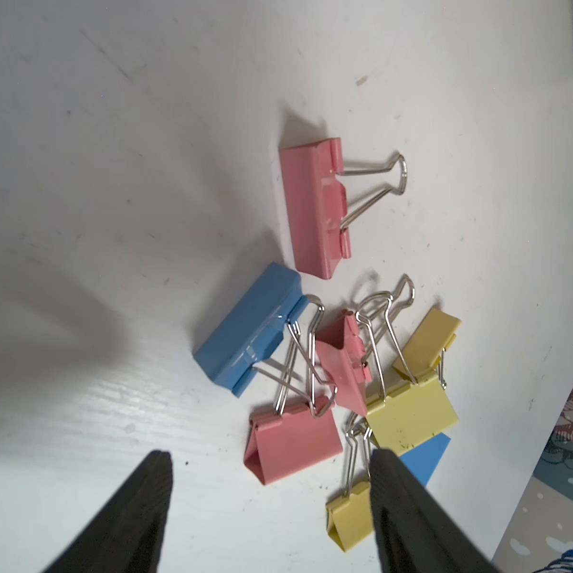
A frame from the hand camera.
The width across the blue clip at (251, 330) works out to 1 inch.
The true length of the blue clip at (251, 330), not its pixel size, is 2 inches.
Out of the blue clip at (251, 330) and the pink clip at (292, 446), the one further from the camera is the pink clip.
